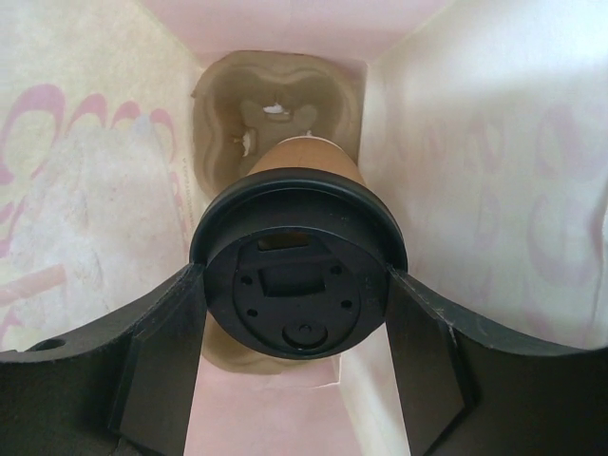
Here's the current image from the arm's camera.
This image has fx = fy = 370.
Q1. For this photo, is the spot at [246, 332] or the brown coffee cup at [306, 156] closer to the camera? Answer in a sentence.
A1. Of the brown coffee cup at [306, 156] and the spot at [246, 332], the one nearer the lens is the spot at [246, 332].

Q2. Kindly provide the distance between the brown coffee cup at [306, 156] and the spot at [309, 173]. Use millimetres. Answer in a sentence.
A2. The distance from the brown coffee cup at [306, 156] to the spot at [309, 173] is 40 mm.

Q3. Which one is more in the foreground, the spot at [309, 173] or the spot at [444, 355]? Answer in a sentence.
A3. Between the spot at [309, 173] and the spot at [444, 355], the one more in the foreground is the spot at [444, 355].

